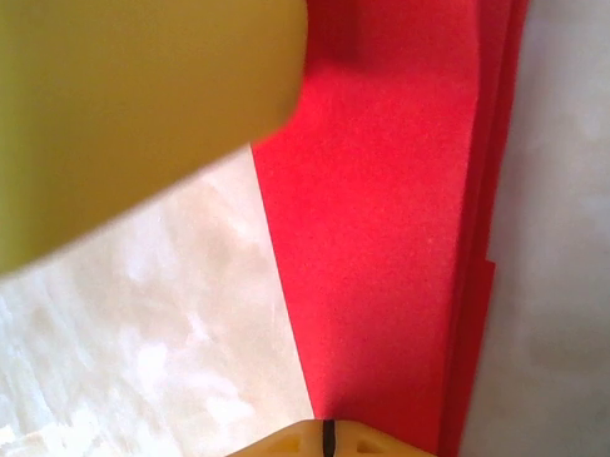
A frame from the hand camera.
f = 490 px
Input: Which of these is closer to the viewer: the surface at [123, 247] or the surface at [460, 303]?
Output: The surface at [460, 303]
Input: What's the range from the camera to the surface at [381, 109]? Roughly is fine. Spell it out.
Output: Eight centimetres
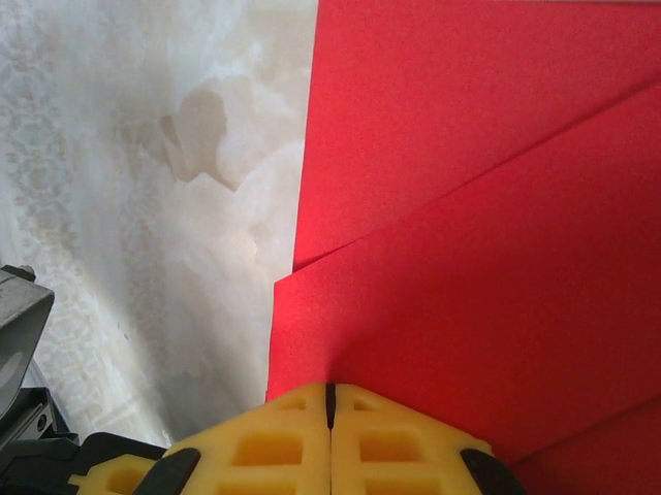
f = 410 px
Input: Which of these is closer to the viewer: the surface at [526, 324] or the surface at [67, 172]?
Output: The surface at [526, 324]
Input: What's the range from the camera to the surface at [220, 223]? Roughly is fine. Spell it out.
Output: Twelve centimetres
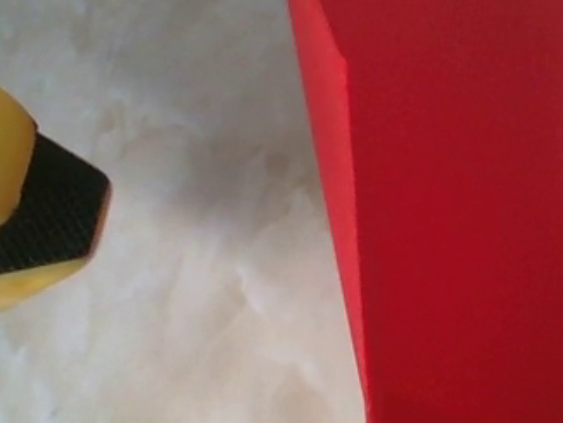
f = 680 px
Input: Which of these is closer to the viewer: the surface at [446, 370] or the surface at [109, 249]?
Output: The surface at [446, 370]
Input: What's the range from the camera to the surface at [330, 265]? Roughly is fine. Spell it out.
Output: Sixteen centimetres
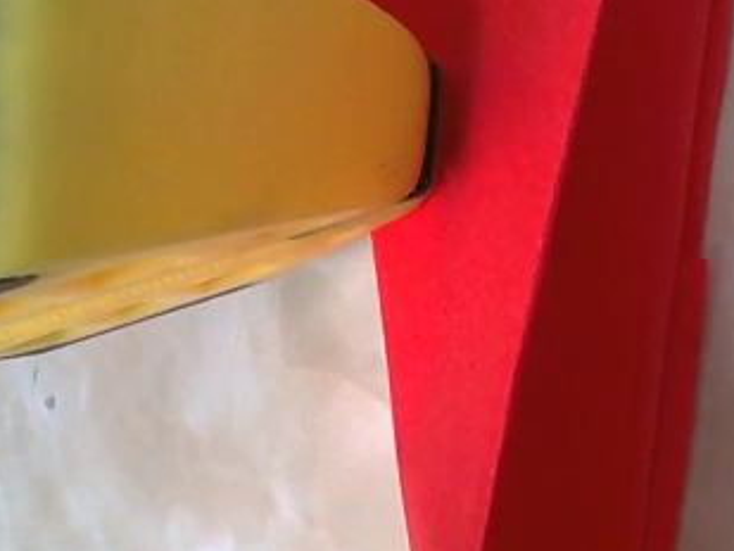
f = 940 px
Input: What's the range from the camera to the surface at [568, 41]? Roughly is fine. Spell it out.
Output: Eight centimetres
